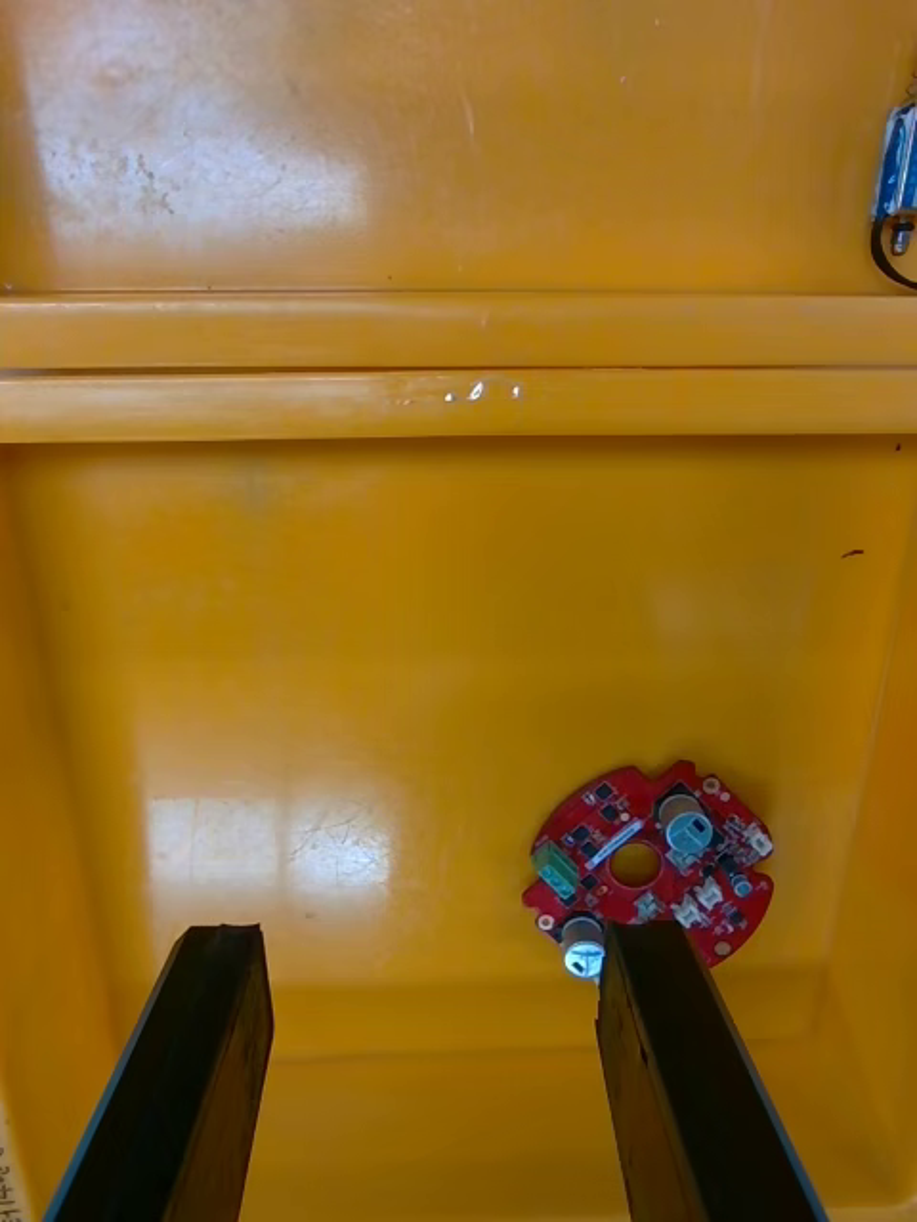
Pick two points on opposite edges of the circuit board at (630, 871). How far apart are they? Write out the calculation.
Physical span ≈ 9.0 cm
Edge pixels: (532, 883), (771, 855)
Span in the image = √((771 - 532)² + (883 - 855)²) = 241 px
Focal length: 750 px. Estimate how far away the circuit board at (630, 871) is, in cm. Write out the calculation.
Distance from the camera = focal length × physical span / span in the image = 750 × 9.0 / 241 = 28.0 cm
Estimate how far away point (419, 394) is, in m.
0.174
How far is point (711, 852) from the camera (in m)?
0.279
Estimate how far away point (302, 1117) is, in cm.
30.1
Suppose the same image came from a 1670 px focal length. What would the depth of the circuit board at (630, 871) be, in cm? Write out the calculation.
Distance from the camera = focal length × physical span / span in the image = 1670 × 9.0 / 241 = 62.4 cm
